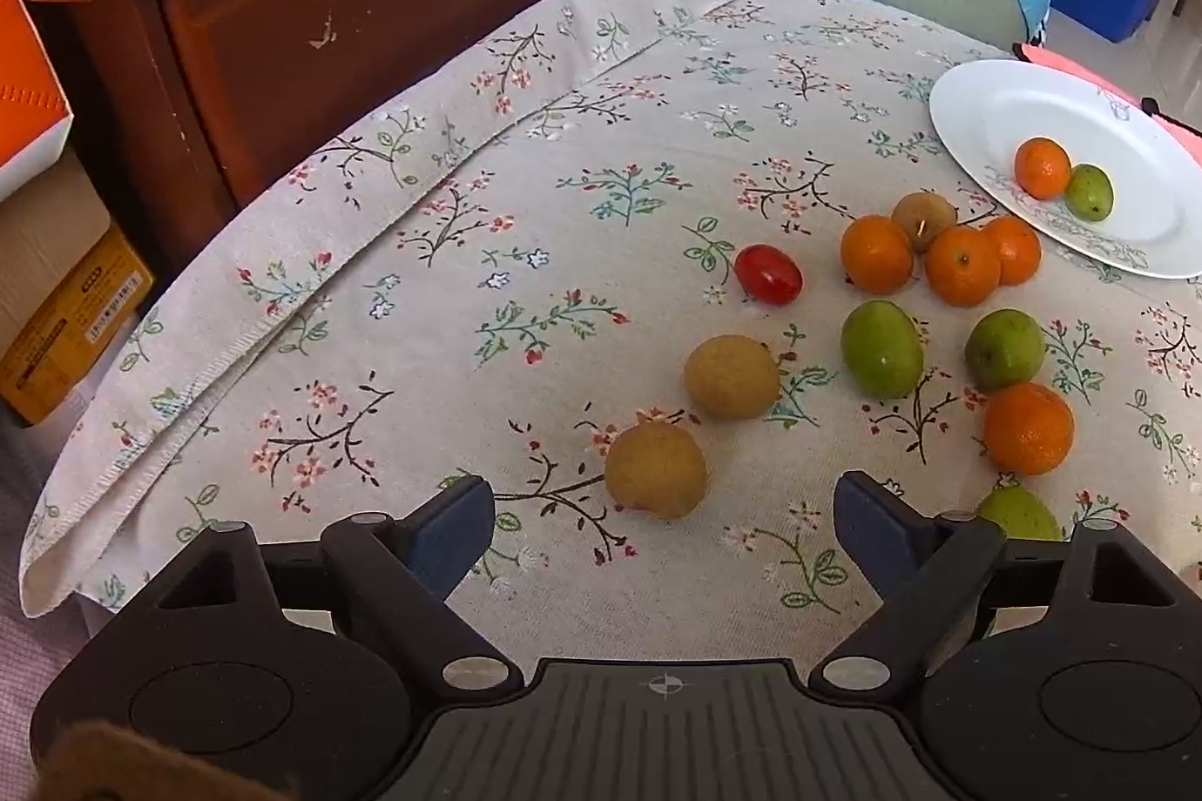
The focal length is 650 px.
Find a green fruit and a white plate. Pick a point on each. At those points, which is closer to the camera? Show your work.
Green fruit: pixel (882, 348), depth ≈ 21.4 cm
White plate: pixel (1168, 226), depth ≈ 29.9 cm
Depths: 21.4 < 29.9
Answer: green fruit
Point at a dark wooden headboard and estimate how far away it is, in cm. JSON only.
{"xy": [239, 3], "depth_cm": 19.0}
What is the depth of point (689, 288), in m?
0.255
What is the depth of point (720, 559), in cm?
18.8
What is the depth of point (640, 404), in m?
0.222
